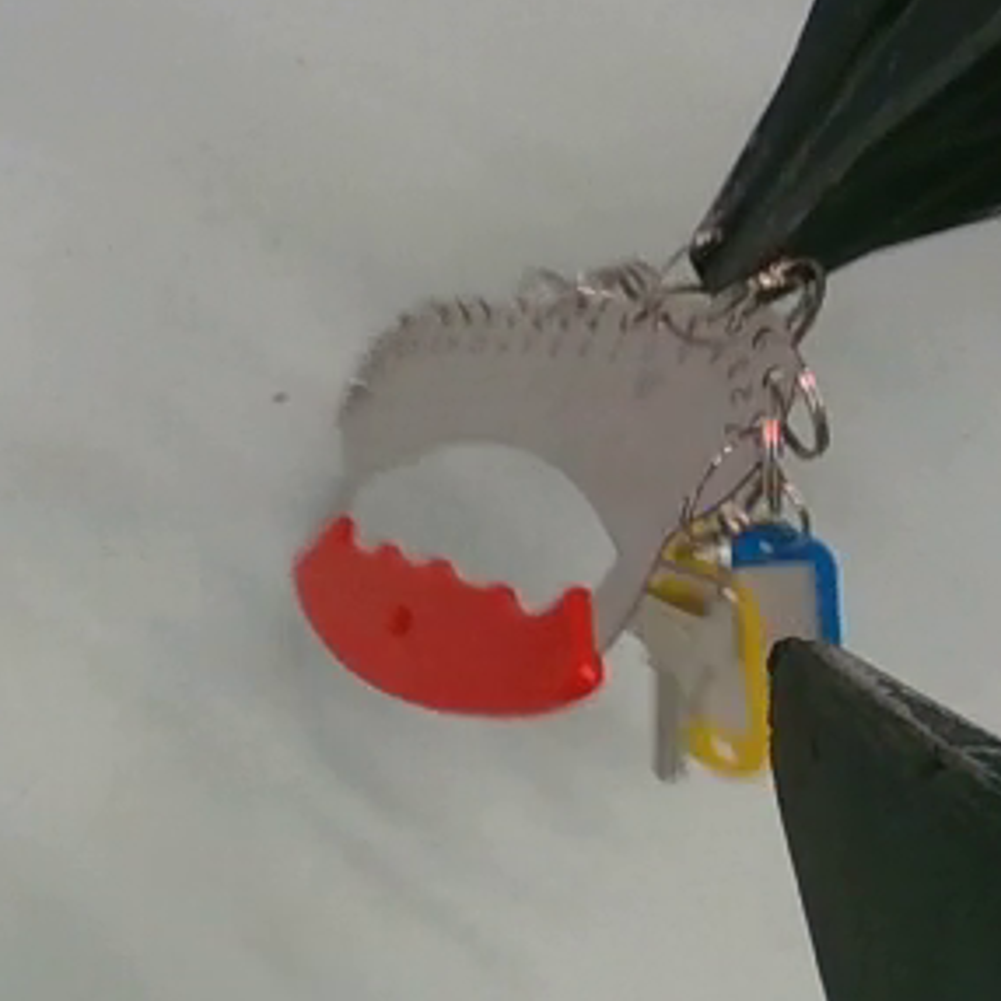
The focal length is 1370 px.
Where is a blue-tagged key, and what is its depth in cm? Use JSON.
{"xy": [792, 572], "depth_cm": 24.9}
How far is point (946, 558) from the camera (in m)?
0.405
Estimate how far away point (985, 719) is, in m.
0.385
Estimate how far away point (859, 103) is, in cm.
21.3
